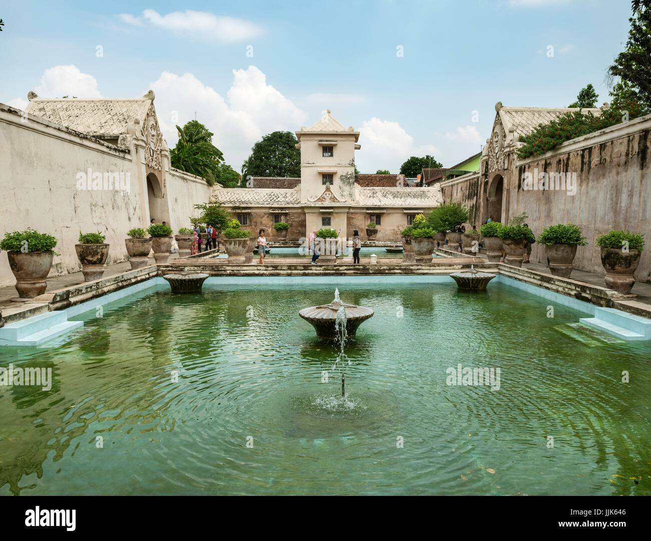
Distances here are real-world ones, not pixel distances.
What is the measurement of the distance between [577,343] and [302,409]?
4.28 metres

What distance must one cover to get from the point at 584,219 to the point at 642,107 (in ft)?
17.0

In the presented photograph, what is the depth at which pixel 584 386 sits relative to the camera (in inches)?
181

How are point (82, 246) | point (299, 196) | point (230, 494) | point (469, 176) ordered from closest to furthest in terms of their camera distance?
point (230, 494) → point (82, 246) → point (469, 176) → point (299, 196)

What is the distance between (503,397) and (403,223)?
76.0ft

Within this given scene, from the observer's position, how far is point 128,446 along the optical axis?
11.1 feet

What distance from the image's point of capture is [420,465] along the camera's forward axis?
3.11 metres

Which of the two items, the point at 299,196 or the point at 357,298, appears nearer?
the point at 357,298

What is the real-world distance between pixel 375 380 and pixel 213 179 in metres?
25.3

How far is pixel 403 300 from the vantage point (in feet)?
31.4

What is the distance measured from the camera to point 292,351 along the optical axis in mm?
5930

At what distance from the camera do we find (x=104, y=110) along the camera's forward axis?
17.8 metres

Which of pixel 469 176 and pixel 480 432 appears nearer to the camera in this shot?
pixel 480 432

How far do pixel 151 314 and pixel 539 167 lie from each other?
1327 centimetres

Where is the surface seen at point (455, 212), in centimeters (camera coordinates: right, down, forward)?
(584, -259, 1953)

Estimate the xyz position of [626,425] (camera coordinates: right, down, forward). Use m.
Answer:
(2.55, 1.31, 3.69)

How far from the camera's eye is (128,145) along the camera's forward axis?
1622 cm

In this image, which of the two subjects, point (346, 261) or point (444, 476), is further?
point (346, 261)

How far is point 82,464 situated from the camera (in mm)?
3127

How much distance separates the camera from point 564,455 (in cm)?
322

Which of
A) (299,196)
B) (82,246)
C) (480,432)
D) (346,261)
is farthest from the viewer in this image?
(299,196)

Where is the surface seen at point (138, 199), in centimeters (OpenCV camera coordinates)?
(-721, -275, 1683)

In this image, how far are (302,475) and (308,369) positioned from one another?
2224 mm
